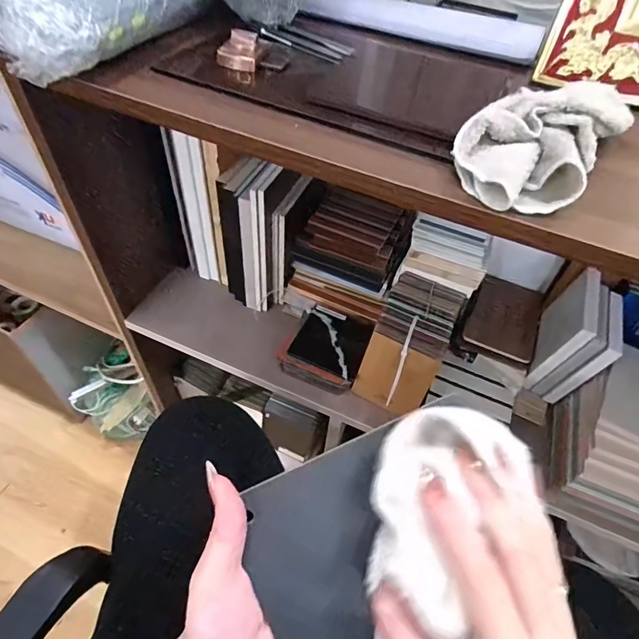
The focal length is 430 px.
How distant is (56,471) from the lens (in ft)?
3.37

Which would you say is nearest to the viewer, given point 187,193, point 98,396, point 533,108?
point 533,108

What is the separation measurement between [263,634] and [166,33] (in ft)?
1.64

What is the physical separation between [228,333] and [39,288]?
564 millimetres

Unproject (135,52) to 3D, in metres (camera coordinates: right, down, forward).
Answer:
(-0.169, -0.245, 0.391)

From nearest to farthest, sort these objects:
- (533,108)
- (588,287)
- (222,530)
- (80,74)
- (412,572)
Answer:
(412,572) < (222,530) < (533,108) < (80,74) < (588,287)

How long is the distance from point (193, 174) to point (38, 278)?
23.59 inches

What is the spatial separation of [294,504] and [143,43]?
421 mm

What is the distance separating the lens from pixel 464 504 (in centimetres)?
20.8

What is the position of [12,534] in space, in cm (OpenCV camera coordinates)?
(-68.5, 47.9, 94.9)

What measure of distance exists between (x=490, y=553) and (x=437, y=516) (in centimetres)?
2.8

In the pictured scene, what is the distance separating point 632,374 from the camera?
56.1 centimetres

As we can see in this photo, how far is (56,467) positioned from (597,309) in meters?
1.16

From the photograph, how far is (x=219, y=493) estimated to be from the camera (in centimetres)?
22.7

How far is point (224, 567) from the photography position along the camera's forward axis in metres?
0.22

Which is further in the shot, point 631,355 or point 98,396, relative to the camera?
point 98,396

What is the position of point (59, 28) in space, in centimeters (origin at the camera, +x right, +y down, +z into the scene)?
(-19.6, -21.9, 32.0)

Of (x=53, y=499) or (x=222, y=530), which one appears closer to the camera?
(x=222, y=530)

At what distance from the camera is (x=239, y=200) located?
53.6cm

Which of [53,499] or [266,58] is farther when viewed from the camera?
[53,499]

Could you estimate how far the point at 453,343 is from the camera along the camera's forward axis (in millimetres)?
628

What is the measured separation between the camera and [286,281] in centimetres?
67.5

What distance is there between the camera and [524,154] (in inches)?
11.76
